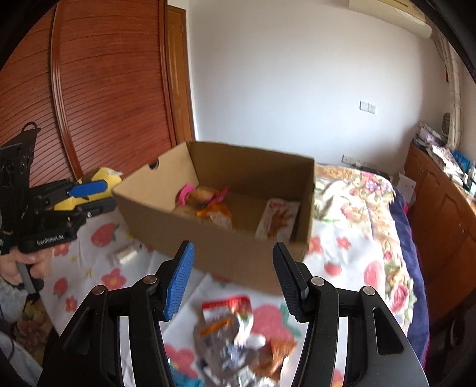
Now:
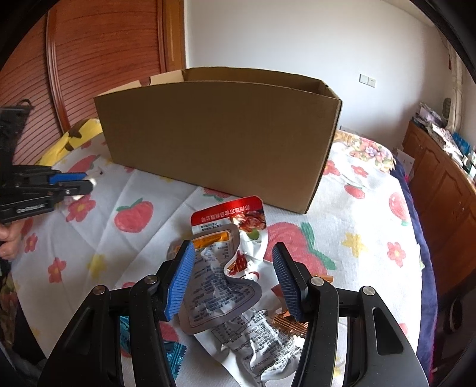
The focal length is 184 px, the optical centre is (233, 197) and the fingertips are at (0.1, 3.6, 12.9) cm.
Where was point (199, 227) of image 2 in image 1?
[208, 311]
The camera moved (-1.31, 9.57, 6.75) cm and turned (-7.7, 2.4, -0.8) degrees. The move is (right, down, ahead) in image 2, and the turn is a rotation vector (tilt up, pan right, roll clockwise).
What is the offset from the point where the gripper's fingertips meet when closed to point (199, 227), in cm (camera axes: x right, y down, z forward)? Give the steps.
Match in image 1: (208, 311)
Lens distortion: too large to triangulate
Depth by eye ≈ 16.0 cm
Right of the camera = (x − centre x) × depth ÷ focal length = (199 − 233) × 16.0 ÷ 184 = -3.0 cm
Down from the camera = (y − centre y) × depth ÷ focal length = (227 − 197) × 16.0 ÷ 184 = 2.6 cm
Offset = (right, down, depth) − fingertips = (-3.0, 2.6, 16.0) − (0.1, 3.6, 12.9) = (-3.1, -1.0, 3.1) cm
If I closed now, would that point be between the fingertips? no
